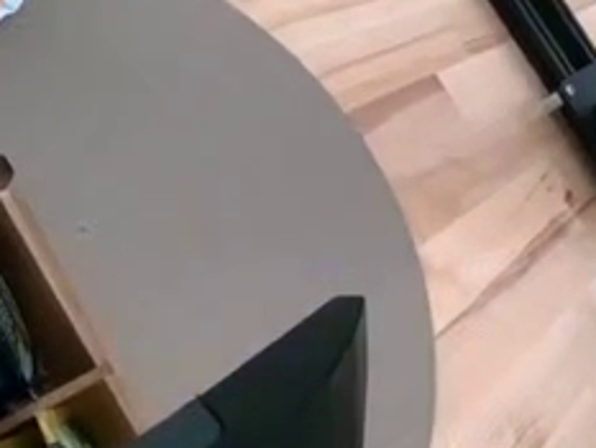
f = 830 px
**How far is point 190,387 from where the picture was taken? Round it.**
The camera is separated from point 190,387 by 38 centimeters.

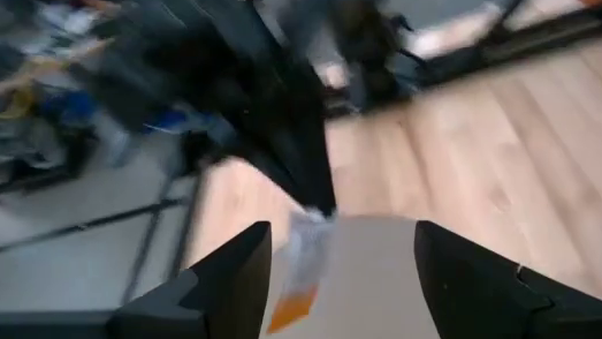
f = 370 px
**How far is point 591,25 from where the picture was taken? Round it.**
The camera is separated from point 591,25 by 56 centimeters.

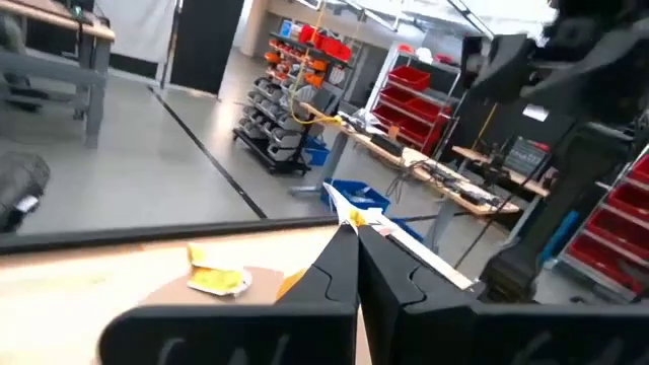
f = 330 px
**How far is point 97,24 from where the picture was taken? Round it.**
The camera is separated from point 97,24 by 223 centimeters.

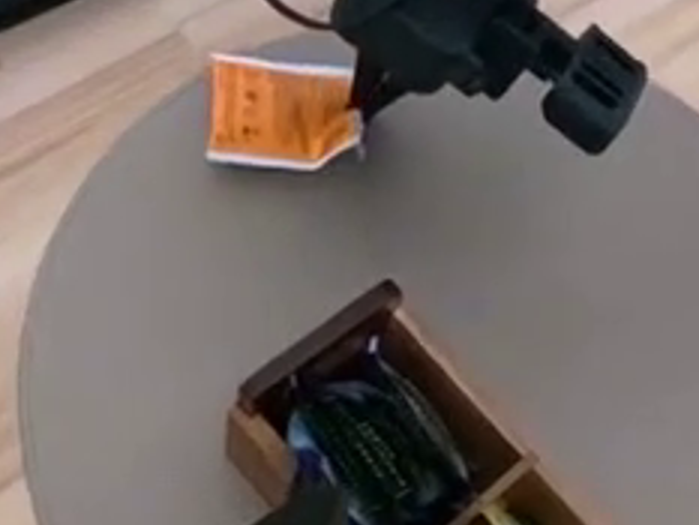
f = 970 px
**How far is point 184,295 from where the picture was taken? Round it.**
The camera is separated from point 184,295 by 41 centimeters.

